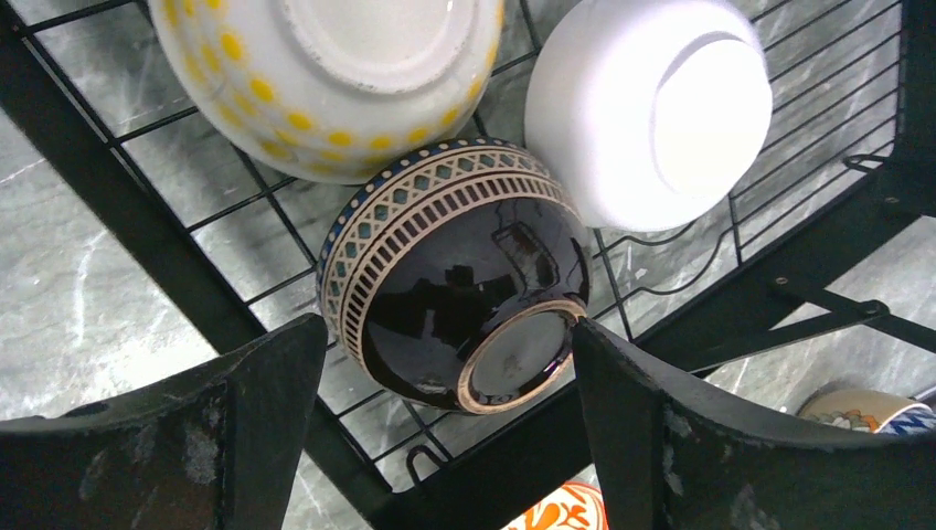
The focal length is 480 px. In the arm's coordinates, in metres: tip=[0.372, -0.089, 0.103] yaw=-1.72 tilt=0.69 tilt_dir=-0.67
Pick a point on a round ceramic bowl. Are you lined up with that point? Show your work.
Round ceramic bowl: pixel (453, 264)
Where the gripper would land, going straight down: (447, 323)
Offset right in the picture ≈ 0.001 m
Offset up in the picture ≈ 0.019 m
Picture right, in the arm's axes = (cos(yaw), sin(yaw)) = (cos(-1.72), sin(-1.72)) = (-0.149, -0.989)
Picture up, in the arm's axes = (-sin(yaw), cos(yaw)) = (0.989, -0.149)
Move = offset right · picture right + offset up · picture up = 0.001 · (-0.149, -0.989) + 0.019 · (0.989, -0.149) = (0.019, -0.004) m
Target = tip + move = (0.372, -0.089) + (0.019, -0.004) = (0.391, -0.093) m
Distance to move = √(0.019² + (-0.004)²) = 0.019 m
Lined up (within 0.02 m)? 0.019 < 0.02, so yes
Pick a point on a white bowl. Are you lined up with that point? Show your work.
White bowl: pixel (651, 98)
Where the gripper would land, going straight down: (447, 323)
Offset right in the picture ≈ 0.090 m
Offset up in the picture ≈ 0.070 m
Picture right, in the arm's axes = (cos(yaw), sin(yaw)) = (cos(-1.72), sin(-1.72)) = (-0.149, -0.989)
Picture up, in the arm's axes = (-sin(yaw), cos(yaw)) = (0.989, -0.149)
Move = offset right · picture right + offset up · picture up = 0.090 · (-0.149, -0.989) + 0.070 · (0.989, -0.149) = (0.056, -0.099) m
Target = tip + move = (0.372, -0.089) + (0.056, -0.099) = (0.428, -0.188) m
Distance to move = √(0.056² + (-0.099)²) = 0.114 m
Lined up (within 0.02 m)? 0.114 ≥ 0.02, so no
